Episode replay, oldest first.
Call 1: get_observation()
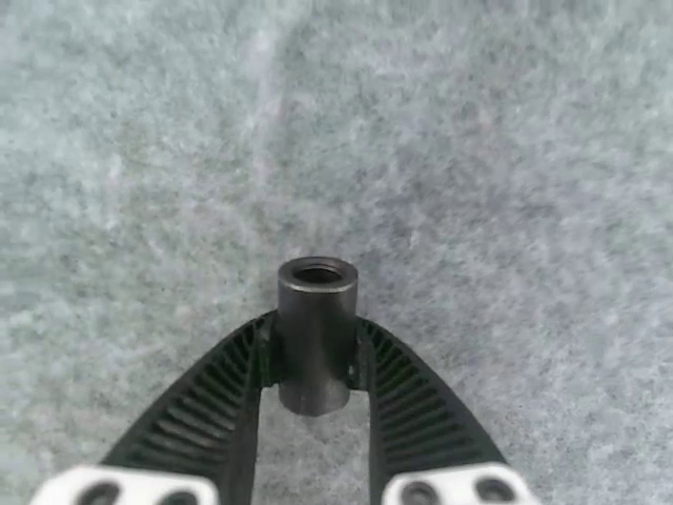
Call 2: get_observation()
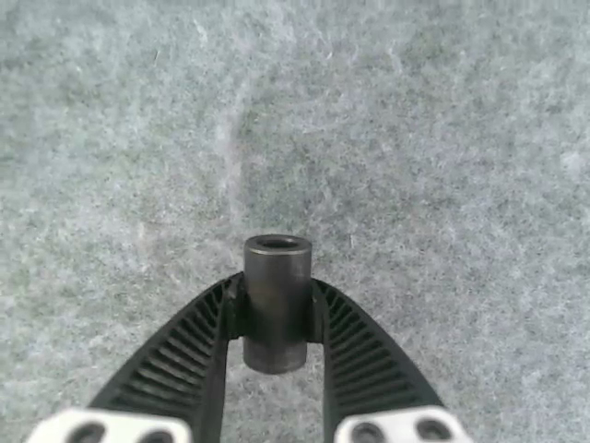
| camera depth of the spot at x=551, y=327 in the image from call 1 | 13.8 cm |
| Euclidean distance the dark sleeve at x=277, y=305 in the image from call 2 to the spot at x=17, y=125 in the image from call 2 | 11.9 cm |
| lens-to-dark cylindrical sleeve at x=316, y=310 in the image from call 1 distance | 10.8 cm |
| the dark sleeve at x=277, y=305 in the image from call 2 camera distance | 11.8 cm |
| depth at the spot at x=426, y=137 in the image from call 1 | 12.8 cm |
